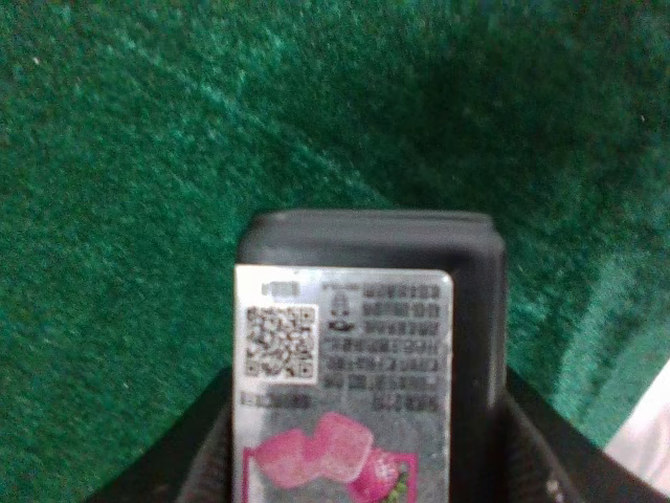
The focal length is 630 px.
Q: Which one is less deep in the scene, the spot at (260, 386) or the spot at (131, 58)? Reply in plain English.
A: The nearer one is the spot at (260, 386).
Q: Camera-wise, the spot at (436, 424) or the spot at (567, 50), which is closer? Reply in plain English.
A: The spot at (436, 424) is nearer the lens.
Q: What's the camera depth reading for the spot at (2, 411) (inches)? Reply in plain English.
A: Around 8.4 inches.
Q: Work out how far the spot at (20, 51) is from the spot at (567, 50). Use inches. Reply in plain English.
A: roughly 7.1 inches
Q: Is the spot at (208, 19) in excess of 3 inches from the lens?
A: Yes
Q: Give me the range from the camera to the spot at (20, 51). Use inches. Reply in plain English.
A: It's 7.8 inches away.
